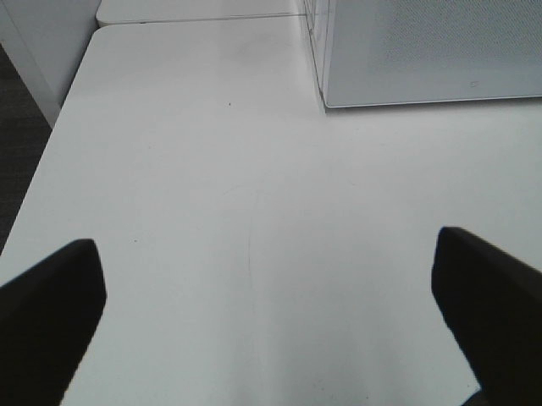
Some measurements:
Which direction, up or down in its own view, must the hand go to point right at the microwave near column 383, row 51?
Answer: up
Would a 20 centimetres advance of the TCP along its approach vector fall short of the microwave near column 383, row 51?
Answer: yes
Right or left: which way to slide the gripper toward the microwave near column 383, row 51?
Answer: right
